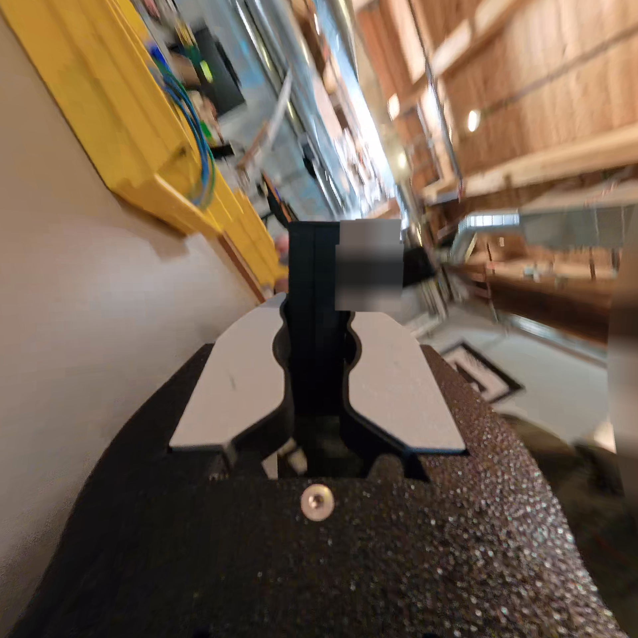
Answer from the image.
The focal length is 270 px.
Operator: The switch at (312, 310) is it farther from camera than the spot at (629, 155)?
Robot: no
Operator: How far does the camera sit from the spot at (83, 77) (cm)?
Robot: approx. 27.6 cm
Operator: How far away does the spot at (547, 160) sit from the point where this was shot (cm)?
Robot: approx. 219.4 cm
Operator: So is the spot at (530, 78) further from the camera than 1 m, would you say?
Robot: yes
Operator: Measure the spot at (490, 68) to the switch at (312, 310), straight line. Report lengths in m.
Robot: approx. 3.810 m
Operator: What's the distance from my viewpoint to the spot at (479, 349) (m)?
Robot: approx. 3.483 m
